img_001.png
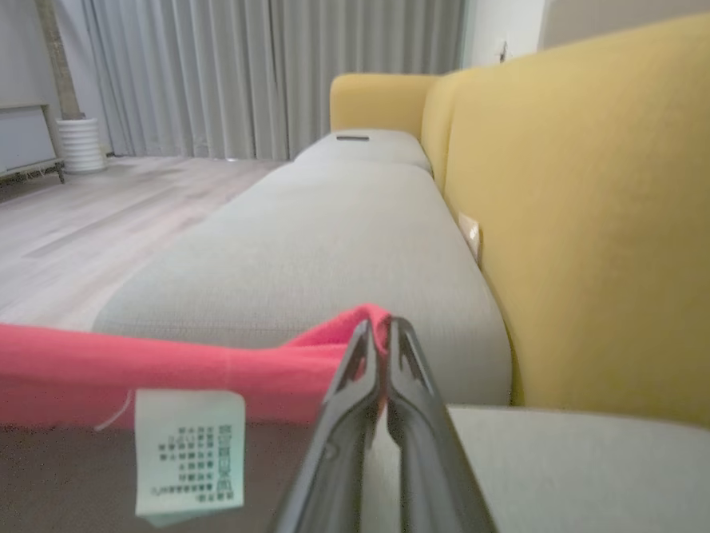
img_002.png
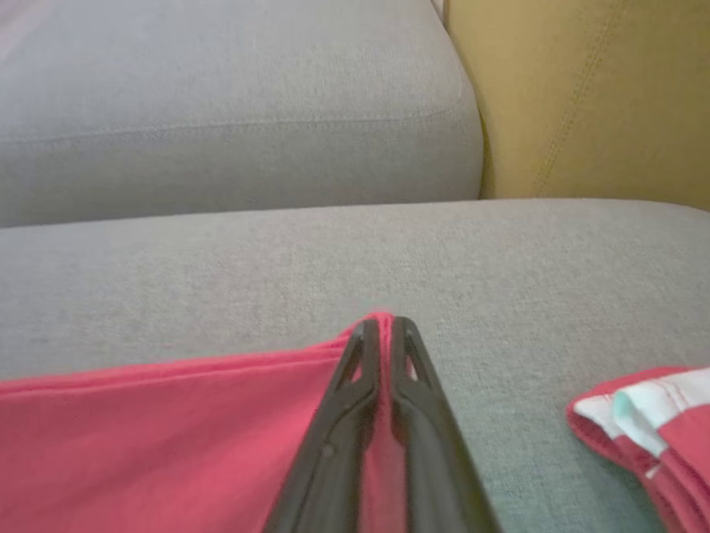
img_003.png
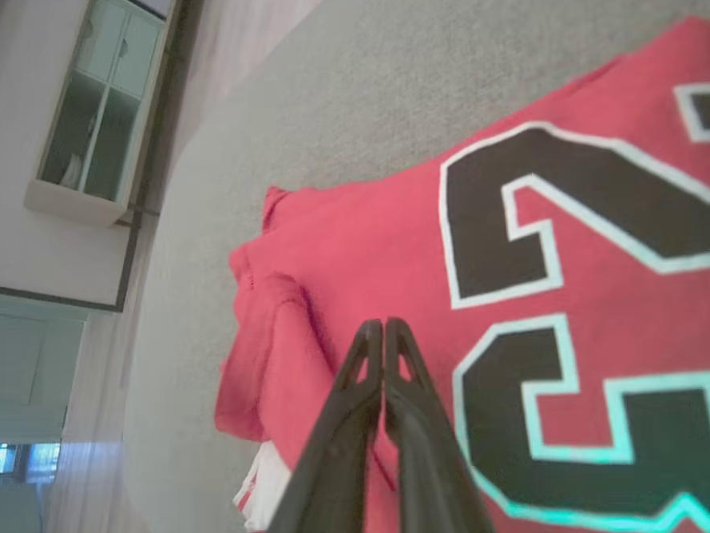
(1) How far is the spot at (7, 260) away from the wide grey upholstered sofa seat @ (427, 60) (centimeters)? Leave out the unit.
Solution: 226.0
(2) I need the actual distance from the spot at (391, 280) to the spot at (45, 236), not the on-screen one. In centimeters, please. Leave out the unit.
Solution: 230.2
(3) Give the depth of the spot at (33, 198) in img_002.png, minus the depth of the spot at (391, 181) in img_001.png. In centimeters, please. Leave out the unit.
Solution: -69.7
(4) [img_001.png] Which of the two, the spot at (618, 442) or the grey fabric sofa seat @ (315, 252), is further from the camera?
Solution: grey fabric sofa seat @ (315, 252)
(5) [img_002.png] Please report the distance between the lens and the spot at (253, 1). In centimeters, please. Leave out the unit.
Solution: 48.5
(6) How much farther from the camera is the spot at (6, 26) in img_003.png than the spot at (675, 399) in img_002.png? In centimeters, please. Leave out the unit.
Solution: 178.0
